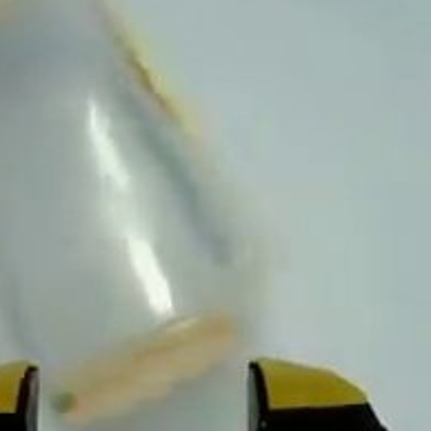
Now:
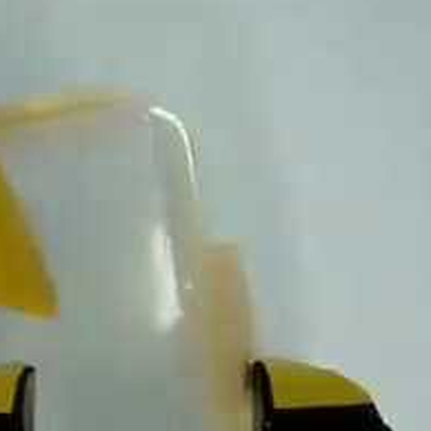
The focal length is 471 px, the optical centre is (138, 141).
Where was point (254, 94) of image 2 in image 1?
out of view
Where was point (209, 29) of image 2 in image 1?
out of view
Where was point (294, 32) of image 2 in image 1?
out of view
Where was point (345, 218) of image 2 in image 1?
[242, 42]
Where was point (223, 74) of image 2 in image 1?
out of view
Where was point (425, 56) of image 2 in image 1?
out of view
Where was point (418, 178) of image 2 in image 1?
[289, 3]
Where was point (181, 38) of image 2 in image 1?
out of view
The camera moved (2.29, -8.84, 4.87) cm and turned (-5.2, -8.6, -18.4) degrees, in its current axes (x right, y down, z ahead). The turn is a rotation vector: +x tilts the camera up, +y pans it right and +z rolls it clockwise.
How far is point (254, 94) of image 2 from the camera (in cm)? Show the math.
In image 1: out of view, so can't triangulate
Depth: about 23.3 cm
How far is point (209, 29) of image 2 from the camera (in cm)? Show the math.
In image 1: out of view, so can't triangulate
Depth: about 25.3 cm
